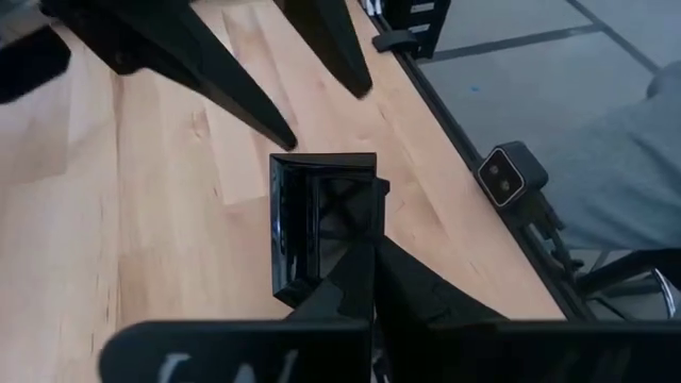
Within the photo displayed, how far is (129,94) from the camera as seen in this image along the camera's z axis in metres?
0.39

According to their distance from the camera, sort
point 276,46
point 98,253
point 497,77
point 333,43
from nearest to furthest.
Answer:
point 333,43, point 98,253, point 276,46, point 497,77

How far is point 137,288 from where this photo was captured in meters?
0.28

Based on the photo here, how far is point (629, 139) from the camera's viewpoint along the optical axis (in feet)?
1.42

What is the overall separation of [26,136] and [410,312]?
1.478 feet

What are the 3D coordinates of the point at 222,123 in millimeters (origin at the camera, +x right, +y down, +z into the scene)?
(-130, -77, 371)

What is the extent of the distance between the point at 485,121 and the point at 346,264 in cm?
161.3

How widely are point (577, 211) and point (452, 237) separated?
0.25m

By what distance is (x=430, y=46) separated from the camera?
0.70 meters

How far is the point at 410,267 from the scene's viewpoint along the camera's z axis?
0.268ft

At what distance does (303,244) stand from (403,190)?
0.21 metres

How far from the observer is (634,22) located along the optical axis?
2.00 metres

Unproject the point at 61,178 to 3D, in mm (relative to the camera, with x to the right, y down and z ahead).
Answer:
(-270, -16, 327)

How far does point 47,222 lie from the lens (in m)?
0.30

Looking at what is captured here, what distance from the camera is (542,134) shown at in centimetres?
150.4

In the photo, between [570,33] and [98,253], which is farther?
[570,33]

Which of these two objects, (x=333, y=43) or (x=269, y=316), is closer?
(x=333, y=43)

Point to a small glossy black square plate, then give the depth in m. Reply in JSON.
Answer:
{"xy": [318, 222], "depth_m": 0.141}
